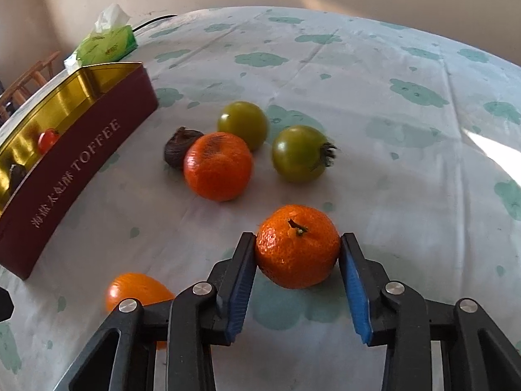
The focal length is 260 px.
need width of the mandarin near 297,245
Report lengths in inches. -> Approximately 1.4 in
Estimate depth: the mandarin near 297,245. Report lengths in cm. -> Approximately 9.9 cm
